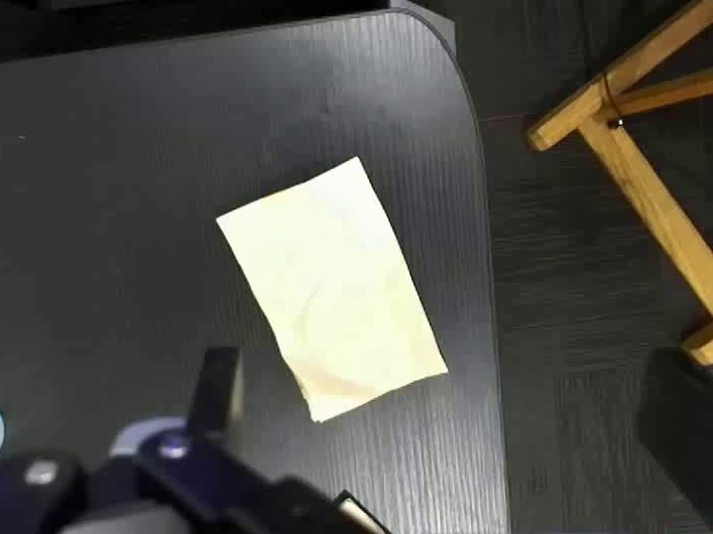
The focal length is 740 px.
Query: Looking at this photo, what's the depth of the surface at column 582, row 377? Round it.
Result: 1.5 meters
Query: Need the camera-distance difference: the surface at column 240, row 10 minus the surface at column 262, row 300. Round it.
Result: 0.8 meters
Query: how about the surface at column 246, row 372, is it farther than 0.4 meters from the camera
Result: Yes
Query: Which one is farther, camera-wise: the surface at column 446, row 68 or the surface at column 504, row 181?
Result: The surface at column 504, row 181
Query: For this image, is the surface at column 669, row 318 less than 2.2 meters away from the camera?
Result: Yes
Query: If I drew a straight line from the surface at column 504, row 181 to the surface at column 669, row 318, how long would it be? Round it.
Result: 0.4 meters
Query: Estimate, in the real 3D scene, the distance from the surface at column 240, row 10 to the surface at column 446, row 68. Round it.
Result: 0.9 meters
